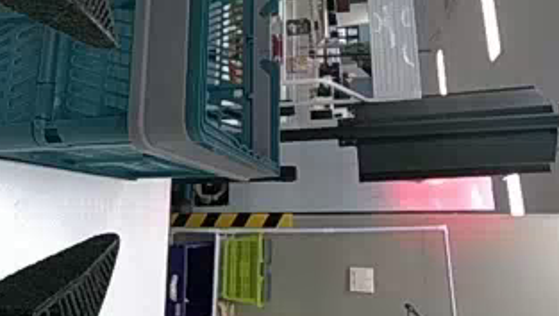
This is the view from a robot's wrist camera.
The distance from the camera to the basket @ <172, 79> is 11.4 inches.
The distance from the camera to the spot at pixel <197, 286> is 77.1 inches.
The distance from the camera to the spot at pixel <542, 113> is 54.5 inches.
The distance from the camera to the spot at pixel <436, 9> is 219.6 inches.
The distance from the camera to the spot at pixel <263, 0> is 24.0 inches.
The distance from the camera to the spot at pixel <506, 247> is 78.6 inches.
